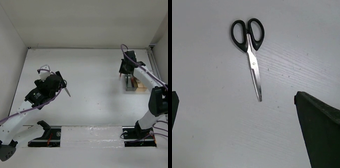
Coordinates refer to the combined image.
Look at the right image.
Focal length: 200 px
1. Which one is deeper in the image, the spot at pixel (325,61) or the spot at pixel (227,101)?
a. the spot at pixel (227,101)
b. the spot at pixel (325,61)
b.
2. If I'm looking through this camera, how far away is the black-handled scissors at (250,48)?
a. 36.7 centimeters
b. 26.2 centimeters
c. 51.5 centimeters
a.
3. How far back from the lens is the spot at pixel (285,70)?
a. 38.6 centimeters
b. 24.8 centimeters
a.
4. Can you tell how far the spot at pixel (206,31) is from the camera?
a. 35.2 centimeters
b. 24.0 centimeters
a.
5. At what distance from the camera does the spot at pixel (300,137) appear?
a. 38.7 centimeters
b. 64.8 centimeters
a.
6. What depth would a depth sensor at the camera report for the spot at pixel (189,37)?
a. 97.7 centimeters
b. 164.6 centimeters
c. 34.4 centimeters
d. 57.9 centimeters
c.
